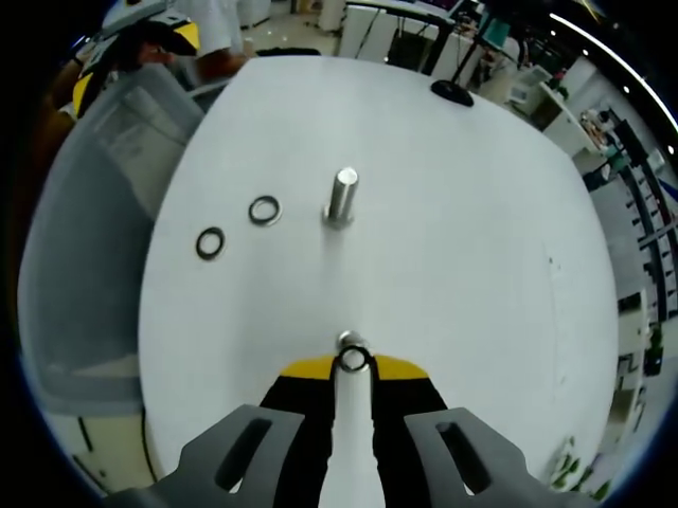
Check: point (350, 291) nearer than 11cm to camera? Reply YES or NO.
NO
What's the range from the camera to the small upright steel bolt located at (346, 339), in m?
0.185m
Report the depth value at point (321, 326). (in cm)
19.1cm
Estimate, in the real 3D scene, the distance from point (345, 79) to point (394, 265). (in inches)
14.2in
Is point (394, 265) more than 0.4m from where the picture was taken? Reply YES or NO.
NO
